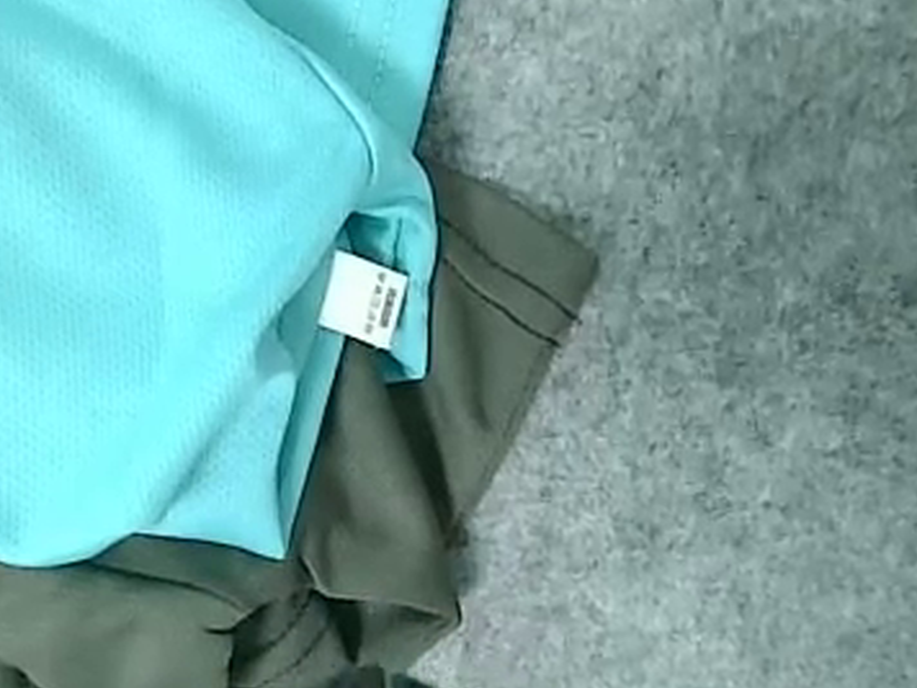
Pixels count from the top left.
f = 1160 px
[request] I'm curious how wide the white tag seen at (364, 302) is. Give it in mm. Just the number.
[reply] 13
